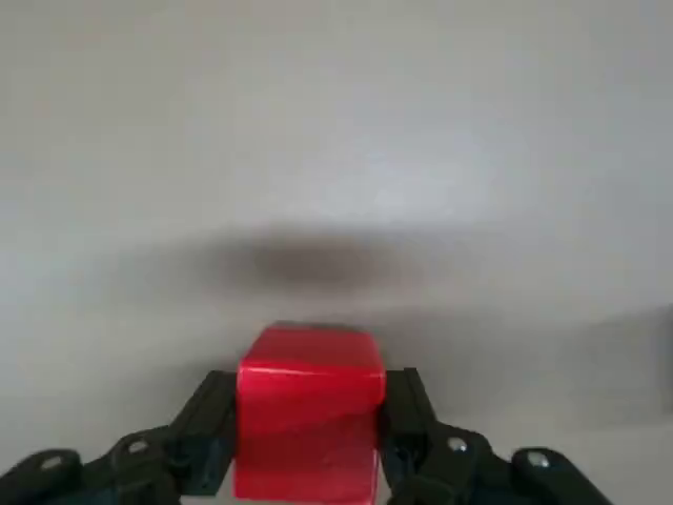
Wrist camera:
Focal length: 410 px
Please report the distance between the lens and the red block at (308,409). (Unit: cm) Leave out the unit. 12.4
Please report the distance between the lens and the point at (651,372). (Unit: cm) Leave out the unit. 19.7
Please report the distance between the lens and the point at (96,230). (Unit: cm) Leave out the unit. 19.3
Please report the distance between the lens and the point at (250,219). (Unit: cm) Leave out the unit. 19.3
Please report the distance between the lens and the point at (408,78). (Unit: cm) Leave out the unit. 18.8
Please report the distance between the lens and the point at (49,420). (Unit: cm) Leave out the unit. 19.9
